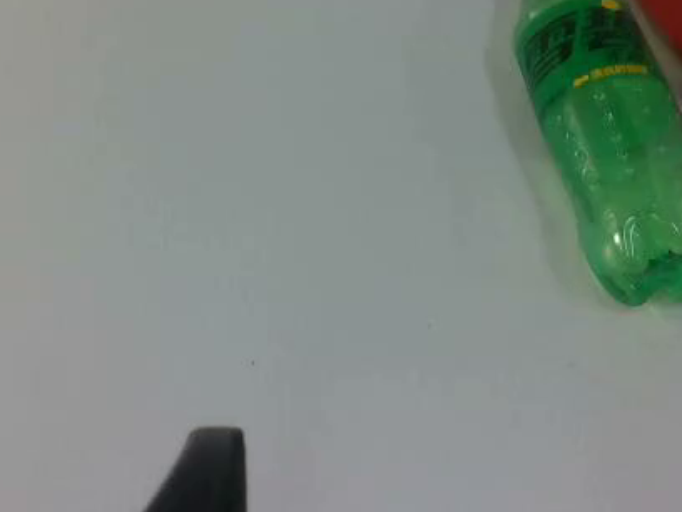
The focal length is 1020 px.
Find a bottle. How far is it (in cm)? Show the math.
Pixel: (656, 221)
Opposite edges: (549, 144), (667, 85)
Size in the image = sqrt((667 - 549)^2 + (144 - 85)^2) = 132 px
Real size: about 6.1 cm
Depth = focal length * real size / size in the image = 1020 * 6.1 / 132 = 47.1 cm
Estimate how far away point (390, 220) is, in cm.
50.3
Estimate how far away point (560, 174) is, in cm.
50.2
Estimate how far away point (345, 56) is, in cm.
58.3
